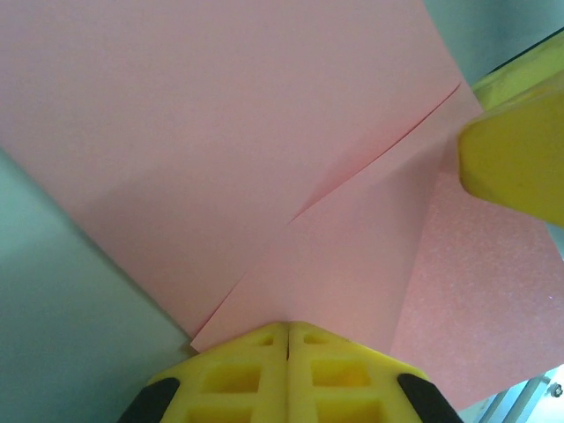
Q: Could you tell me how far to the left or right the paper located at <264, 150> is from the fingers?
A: left 0.006 m
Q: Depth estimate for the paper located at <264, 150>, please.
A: 0.079 m
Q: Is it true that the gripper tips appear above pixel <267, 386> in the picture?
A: yes
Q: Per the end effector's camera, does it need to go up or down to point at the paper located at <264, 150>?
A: up
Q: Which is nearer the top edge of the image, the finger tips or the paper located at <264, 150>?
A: the paper located at <264, 150>
